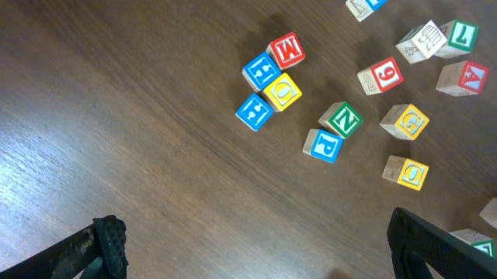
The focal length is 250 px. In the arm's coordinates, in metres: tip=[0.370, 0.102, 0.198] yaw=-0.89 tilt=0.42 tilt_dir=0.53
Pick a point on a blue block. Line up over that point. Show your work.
Blue block: pixel (256, 111)
Going straight down, the gripper lands at: (236, 160)
Gap right in the image: about 0.020 m
Gap up in the image: about 0.055 m
Image right, in the arm's axes = (cos(yaw), sin(yaw)) = (cos(-0.89), sin(-0.89)) = (0.629, -0.777)
Image up, in the arm's axes = (-sin(yaw), cos(yaw)) = (0.777, 0.629)
Move = gap right * image right + gap up * image up = 0.020 * (0.629, -0.777) + 0.055 * (0.777, 0.629) = (0.055, 0.019) m
New position = tip + move = (0.370, 0.102) + (0.055, 0.019) = (0.425, 0.121) m
Length of the move = sqrt(0.055^2 + 0.019^2) = 0.058 m
Lined up before the move (within 0.02 m)? 0.058 >= 0.02, so no
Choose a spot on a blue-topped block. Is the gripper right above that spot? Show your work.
Blue-topped block: pixel (261, 72)
Going straight down, the gripper lands at: (236, 160)
Gap right in the image: about 0.024 m
Gap up in the image: about 0.099 m
Image right, in the arm's axes = (cos(yaw), sin(yaw)) = (cos(-0.89), sin(-0.89)) = (0.629, -0.777)
Image up, in the arm's axes = (-sin(yaw), cos(yaw)) = (0.777, 0.629)
Move = gap right * image right + gap up * image up = 0.024 * (0.629, -0.777) + 0.099 * (0.777, 0.629) = (0.092, 0.044) m
New position = tip + move = (0.370, 0.102) + (0.092, 0.044) = (0.462, 0.146) m
Length of the move = sqrt(0.092^2 + 0.044^2) = 0.102 m
Lined up (within 0.02 m)? 0.102 >= 0.02, so no
